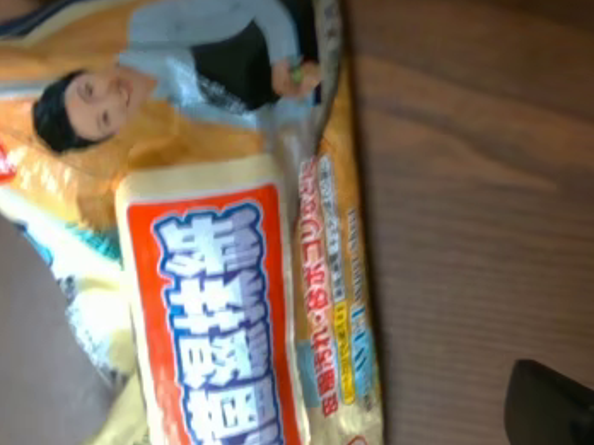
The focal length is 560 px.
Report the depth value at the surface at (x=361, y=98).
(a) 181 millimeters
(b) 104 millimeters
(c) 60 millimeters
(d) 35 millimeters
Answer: (a)
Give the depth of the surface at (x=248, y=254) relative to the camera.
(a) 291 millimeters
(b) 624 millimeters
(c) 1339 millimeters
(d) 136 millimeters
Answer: (d)
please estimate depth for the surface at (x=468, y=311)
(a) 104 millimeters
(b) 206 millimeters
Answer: (b)
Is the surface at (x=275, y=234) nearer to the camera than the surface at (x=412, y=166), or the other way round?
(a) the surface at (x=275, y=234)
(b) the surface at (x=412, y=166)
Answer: (a)
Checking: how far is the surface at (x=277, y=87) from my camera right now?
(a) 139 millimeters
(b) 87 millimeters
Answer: (a)
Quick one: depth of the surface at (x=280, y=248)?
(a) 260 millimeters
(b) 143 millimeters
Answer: (b)
